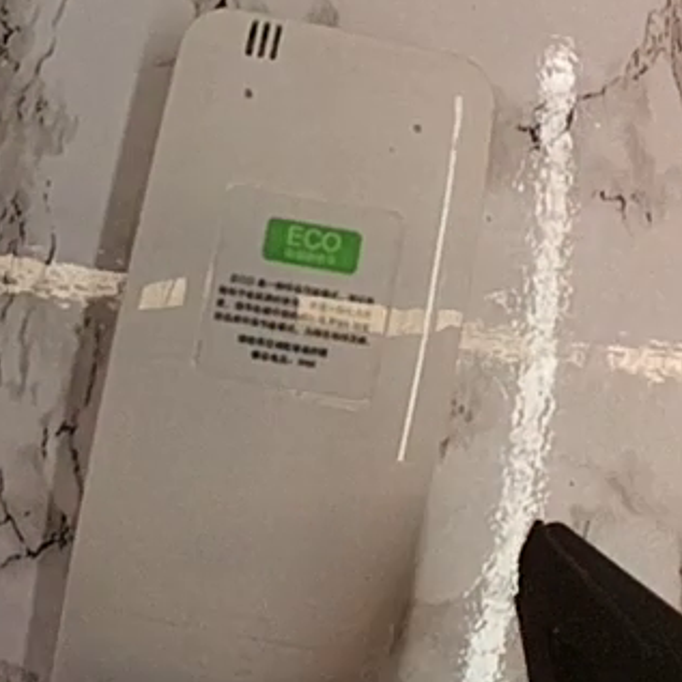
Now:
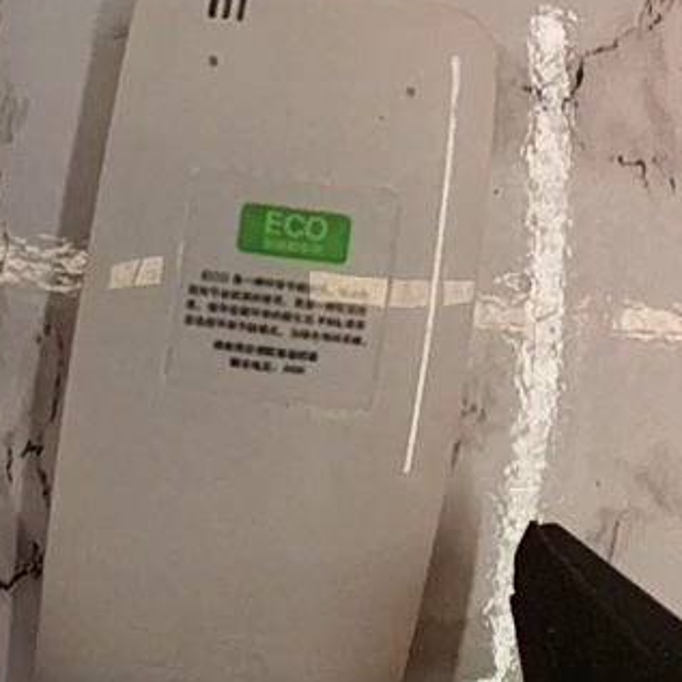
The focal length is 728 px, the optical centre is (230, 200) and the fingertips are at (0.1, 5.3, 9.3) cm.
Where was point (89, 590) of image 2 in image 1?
[109, 558]
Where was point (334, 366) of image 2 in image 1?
[341, 362]
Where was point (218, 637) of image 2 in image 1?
[225, 604]
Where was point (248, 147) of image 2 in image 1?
[275, 169]
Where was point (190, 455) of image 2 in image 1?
[212, 434]
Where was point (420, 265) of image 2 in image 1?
[419, 279]
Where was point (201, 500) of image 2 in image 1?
[219, 476]
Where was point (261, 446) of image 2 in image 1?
[275, 430]
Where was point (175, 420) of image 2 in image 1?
[201, 403]
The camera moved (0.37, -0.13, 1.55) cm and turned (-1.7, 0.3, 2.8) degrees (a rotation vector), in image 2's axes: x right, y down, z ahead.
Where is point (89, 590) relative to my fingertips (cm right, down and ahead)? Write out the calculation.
In image 1: (109, 558)
Lens distortion: too large to triangulate
Depth ≈ 9.2 cm
Right of the camera ≈ -2.0 cm
Down from the camera ≈ 5.5 cm
Offset = (right, down, depth) - fingertips = (-2.0, 5.5, 9.2) - (0.1, 5.3, 9.3) = (-2.1, 0.2, -0.1) cm
Would the fingertips close on that exact spot? maybe
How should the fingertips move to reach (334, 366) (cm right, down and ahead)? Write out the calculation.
In image 1: (341, 362)
Lens distortion: small
With the camera's turn undone = (341, 362) rotated by (1.7, -0.3, -2.8) degrees = (344, 334)
Parallax in y = 334 - 366 = -32 px
Pixels from centre = 334 - 200 = 134 px
Depth = (focal length × move down - pixels from centre × move ahead) / parallax = (728 × (-0.13) - 134 × 1.55) / (-32) = (-94.64 - 207.7) / (-32) = -302.34 / (-32) = 9.4 cm
Right of the camera = (x - centre x) × depth / focal length = (334 - 230) × 9.4 / 728 = 1.3 cm
Down from the camera = (y - centre y) × depth / focal length = (366 - 200) × 9.4 / 728 = 2.1 cm
Offset = (right, down, depth) - fingertips = (1.3, 2.1, 9.4) - (0.1, 5.3, 9.3) = (1.2, -3.2, 0.1) cm
Would the fingertips close on that exact spot? no
